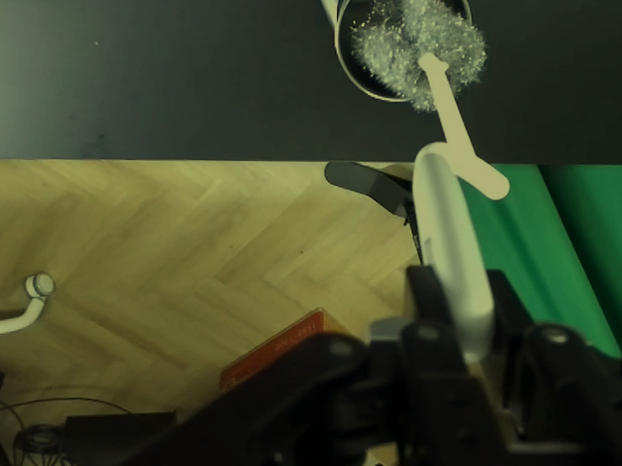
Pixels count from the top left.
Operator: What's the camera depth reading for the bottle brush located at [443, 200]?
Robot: 16.9 centimetres
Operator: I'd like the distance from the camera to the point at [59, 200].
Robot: 159.8 centimetres
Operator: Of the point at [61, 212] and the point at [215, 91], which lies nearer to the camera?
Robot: The point at [215, 91]
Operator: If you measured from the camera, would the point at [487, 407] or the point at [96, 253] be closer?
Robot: The point at [487, 407]
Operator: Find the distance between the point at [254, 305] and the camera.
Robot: 183.5 centimetres
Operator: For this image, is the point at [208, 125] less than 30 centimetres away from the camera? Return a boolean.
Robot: False
